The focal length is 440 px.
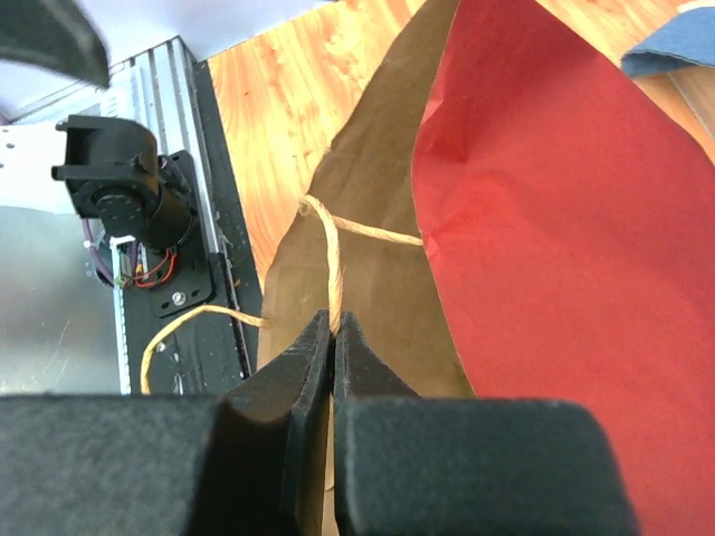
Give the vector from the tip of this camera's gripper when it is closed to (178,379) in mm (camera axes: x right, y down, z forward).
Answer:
(-164, 91, 270)

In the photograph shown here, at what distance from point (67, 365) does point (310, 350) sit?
0.468 m

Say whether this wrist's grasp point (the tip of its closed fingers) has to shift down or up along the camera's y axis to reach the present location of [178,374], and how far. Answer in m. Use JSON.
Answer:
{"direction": "down", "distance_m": 0.087}

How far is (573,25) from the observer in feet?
1.514

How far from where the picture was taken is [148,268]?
47.1cm

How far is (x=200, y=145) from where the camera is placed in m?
0.531

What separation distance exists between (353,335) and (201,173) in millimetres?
450

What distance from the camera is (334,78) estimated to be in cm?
51.7

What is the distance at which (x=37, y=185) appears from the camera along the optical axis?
0.347 metres

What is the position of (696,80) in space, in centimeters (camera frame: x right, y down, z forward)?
(30.3, -16.4, 38.1)

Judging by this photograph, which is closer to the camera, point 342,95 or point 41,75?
point 342,95

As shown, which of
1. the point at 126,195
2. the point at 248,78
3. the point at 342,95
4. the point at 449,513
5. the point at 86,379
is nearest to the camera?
the point at 449,513

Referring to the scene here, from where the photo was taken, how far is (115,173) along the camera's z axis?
0.352 m

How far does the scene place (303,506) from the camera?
2.63 inches

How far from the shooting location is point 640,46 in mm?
384

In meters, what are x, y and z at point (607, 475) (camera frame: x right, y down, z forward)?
(0.018, 0.015, 0.031)

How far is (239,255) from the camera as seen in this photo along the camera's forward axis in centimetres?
46.7

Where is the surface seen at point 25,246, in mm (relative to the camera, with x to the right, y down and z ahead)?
(-412, -24, 537)

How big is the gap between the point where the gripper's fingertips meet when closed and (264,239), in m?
0.325

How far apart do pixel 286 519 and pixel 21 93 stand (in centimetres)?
77.2

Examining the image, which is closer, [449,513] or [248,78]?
[449,513]

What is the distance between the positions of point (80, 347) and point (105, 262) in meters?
0.098

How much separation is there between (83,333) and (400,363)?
0.400m

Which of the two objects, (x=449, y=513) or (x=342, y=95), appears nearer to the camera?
(x=449, y=513)

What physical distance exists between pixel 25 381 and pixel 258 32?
1.796 ft

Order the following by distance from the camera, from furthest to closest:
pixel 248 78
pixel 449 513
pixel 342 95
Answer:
pixel 248 78 > pixel 342 95 > pixel 449 513

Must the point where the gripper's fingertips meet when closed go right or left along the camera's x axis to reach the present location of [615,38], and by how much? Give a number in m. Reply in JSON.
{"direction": "right", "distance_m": 0.276}
